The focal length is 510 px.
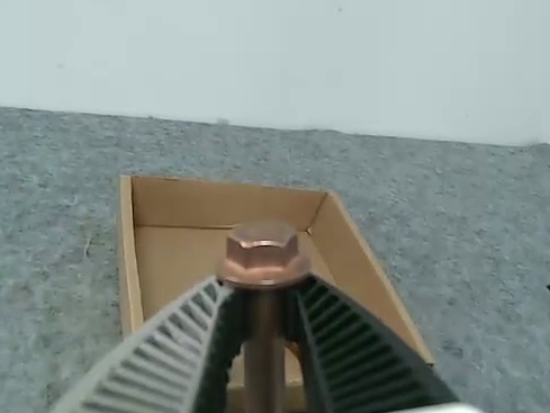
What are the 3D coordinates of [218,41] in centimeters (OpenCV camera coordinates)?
(-5.1, -15.0, 46.3)

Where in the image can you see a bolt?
[264,370]

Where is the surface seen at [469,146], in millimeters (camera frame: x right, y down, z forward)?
(256, -79, 654)

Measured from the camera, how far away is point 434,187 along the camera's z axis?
532 millimetres

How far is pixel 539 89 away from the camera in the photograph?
65.0 centimetres

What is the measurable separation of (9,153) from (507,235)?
0.44 meters

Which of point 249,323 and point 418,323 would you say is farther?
point 418,323

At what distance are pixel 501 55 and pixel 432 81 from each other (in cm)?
9.4

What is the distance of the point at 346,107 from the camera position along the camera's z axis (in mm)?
561

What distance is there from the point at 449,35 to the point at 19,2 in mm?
414

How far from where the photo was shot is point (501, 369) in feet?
1.11

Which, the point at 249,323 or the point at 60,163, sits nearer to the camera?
the point at 249,323

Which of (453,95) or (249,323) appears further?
(453,95)

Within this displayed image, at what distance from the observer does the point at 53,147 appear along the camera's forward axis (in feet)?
1.33

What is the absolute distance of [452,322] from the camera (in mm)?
364

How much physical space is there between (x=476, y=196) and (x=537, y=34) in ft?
0.72

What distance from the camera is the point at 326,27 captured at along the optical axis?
0.49 metres

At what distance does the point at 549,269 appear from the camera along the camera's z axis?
459mm
